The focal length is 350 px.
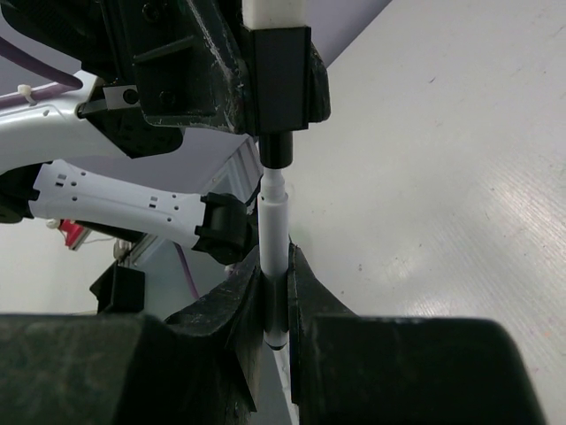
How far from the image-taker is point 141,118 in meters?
0.247

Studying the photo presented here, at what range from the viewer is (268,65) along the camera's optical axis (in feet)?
0.240

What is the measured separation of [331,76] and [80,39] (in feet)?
1.679

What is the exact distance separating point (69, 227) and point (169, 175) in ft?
2.569

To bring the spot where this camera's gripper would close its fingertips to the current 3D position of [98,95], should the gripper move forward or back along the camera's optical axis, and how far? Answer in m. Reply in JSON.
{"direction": "forward", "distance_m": 0.109}

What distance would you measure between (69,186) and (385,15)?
57.2 cm

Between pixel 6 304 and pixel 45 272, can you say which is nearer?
pixel 6 304

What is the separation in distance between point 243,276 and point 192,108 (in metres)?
0.059

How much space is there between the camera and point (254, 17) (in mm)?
69

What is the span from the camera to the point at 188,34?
0.329 ft

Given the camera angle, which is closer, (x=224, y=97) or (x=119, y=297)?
(x=224, y=97)

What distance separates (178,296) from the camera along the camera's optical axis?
0.732 m

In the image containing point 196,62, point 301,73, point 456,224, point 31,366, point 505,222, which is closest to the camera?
point 31,366

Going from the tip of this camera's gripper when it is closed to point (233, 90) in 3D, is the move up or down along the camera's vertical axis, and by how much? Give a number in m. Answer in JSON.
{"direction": "up", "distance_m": 0.044}

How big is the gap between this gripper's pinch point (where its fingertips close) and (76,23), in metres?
0.174

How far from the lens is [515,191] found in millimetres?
362

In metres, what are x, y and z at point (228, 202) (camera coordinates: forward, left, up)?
(0.487, 0.086, 0.012)

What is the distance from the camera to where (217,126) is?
92 millimetres

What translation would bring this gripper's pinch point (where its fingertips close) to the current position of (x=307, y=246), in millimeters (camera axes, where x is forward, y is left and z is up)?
(387, -32, -36)

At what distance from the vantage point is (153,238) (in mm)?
914

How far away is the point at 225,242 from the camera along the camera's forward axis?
0.466 m

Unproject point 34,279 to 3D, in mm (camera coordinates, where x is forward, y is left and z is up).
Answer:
(2246, 1673, -447)

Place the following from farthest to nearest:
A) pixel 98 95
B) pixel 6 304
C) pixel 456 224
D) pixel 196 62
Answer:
pixel 6 304
pixel 456 224
pixel 98 95
pixel 196 62

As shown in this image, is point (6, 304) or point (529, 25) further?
point (6, 304)

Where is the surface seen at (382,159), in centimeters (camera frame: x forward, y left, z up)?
(49.7, -13.3, 7.3)

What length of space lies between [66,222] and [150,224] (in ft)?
3.578

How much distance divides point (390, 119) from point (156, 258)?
25.51 inches
